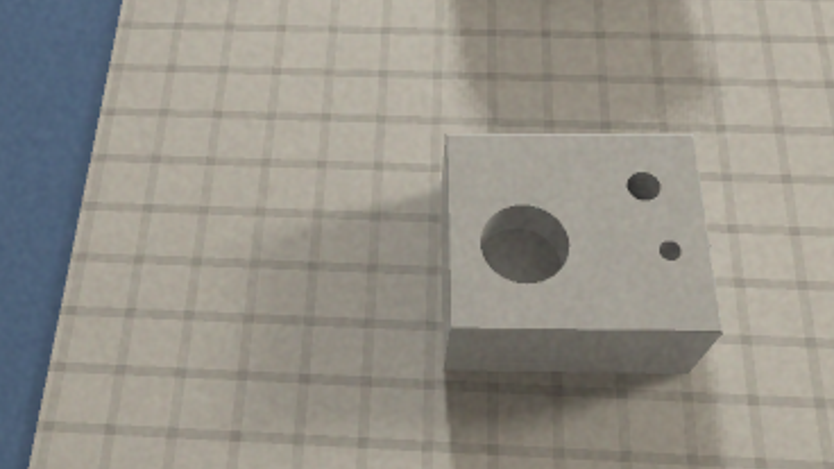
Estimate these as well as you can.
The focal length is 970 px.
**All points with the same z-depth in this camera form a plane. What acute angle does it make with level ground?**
around 27 deg

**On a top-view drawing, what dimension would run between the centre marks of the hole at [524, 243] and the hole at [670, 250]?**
around 3.9 cm

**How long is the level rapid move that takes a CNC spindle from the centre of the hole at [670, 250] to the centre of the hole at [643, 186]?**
around 2.1 cm

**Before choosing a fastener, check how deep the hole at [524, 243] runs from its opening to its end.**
around 1.4 cm

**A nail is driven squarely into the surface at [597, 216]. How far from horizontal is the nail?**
around 90 deg

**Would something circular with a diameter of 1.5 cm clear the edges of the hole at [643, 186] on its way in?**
no

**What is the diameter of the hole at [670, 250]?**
around 0.6 cm

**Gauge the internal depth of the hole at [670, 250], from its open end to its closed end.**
around 0.5 cm

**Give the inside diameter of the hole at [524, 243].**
around 2.4 cm

